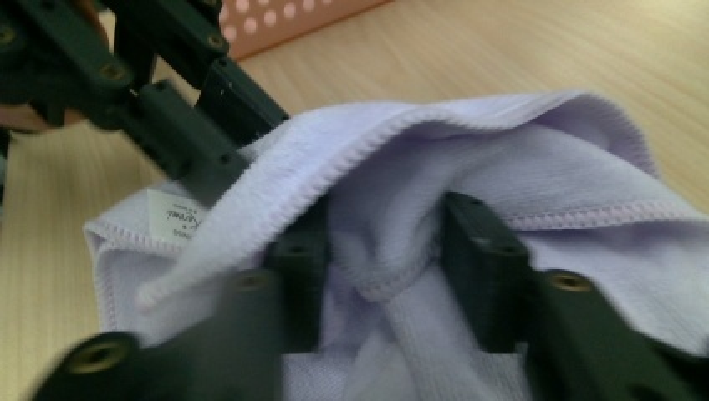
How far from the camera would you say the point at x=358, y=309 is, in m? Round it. It's 0.11 m away.
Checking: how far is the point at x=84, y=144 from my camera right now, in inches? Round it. The camera is 9 in from the point at x=84, y=144.
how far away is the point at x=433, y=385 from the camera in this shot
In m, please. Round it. Approximately 0.09 m.
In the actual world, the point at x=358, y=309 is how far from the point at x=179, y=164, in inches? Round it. Around 3 in, point to point.
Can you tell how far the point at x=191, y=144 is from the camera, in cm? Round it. The depth is 11 cm.
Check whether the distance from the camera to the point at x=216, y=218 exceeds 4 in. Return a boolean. false
